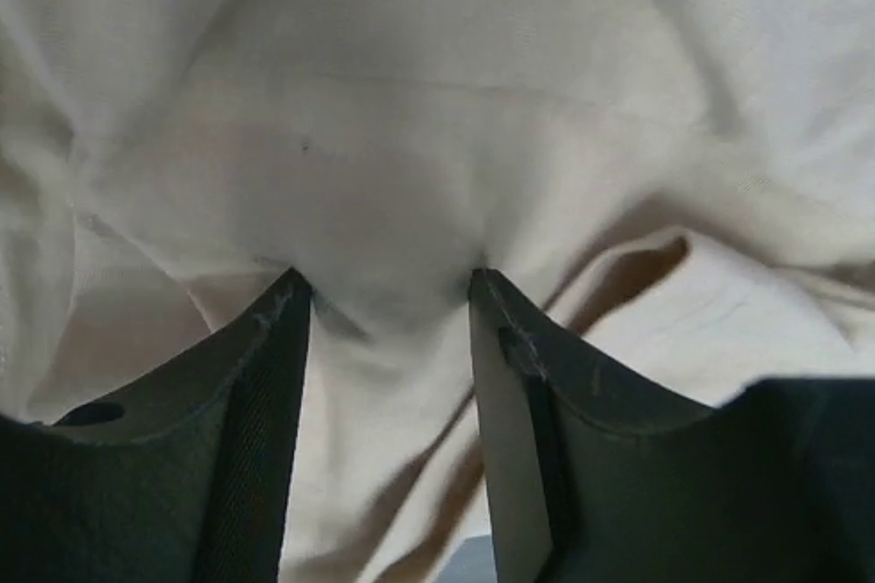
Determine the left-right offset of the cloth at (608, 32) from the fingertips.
4.0 cm to the right.

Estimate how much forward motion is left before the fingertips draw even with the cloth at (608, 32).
Roughly 2.4 cm.

